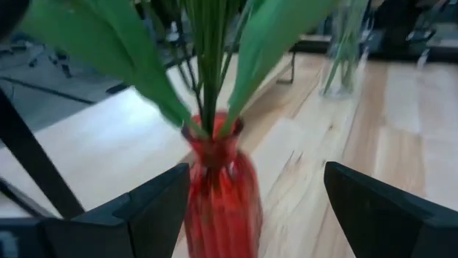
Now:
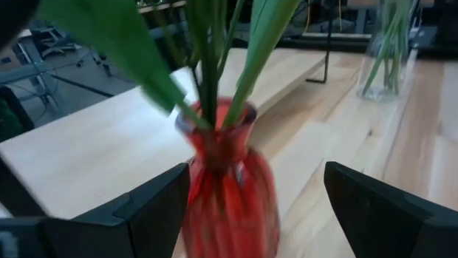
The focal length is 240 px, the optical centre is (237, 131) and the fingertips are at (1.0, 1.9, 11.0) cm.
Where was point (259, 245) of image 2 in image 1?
[249, 228]
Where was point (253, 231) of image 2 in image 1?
[244, 217]
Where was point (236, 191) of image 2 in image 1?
[229, 186]
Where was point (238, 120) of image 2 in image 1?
[231, 130]
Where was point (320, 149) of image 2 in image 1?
[291, 142]
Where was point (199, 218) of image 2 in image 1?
[199, 209]
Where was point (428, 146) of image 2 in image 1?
[375, 136]
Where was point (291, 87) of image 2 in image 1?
[264, 90]
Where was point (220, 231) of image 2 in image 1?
[217, 219]
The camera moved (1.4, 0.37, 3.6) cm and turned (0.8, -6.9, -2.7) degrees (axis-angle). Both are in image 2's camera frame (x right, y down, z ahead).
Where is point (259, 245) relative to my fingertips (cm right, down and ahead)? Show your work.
Same point in image 1: (249, 228)
Lens distortion: small
With the camera's turn undone = (249, 228) rotated by (-0.8, 6.9, 2.7) degrees = (274, 234)
Parallax in x = 274 − 259 = 15 px
Pixels from centre = 274 − 237 = 37 px
Depth = (focal length × move right − pixels from centre × move ahead) / parallax = (240 × 1.4 − 37 × 3.6) / 15 = (336 − 133.2) / 15 = 202.8 / 15 = 13.5 cm
Right of the camera = (x − centre x) × depth / focal length = (259 − 237) × 13.5 / 240 = 1.2 cm
Down from the camera = (y − centre y) × depth / focal length = (245 − 131) × 13.5 / 240 = 6.4 cm
From the fingertips = (right, down, depth) − fingertips = (1.2, 6.4, 13.5) − (1.0, 1.9, 11.0) = (0.2, 4.5, 2.5) cm
Is that point where the fingertips would close? no
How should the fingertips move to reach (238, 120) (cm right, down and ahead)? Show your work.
Same point in image 1: (231, 130)
Lens distortion: small
With the camera's turn undone = (231, 130) rotated by (-0.8, 6.9, 2.7) degrees = (260, 134)
Parallax in x = 260 − 238 = 22 px
Pixels from centre = 260 − 237 = 23 px
Depth = (focal length × move right − pixels from centre × move ahead) / parallax = (240 × 1.4 − 23 × 3.6) / 22 = (336 − 82.8) / 22 = 253.2 / 22 = 11.5 cm
Right of the camera = (x − centre x) × depth / focal length = (238 − 237) × 11.5 / 240 = 0.0 cm
Down from the camera = (y − centre y) × depth / focal length = (120 − 131) × 11.5 / 240 = -0.5 cm
From the fingertips = (right, down, depth) − fingertips = (0.0, -0.5, 11.5) − (1.0, 1.9, 11.0) = (-1.0, -2.4, 0.5) cm
Is that point where the fingertips would close? no
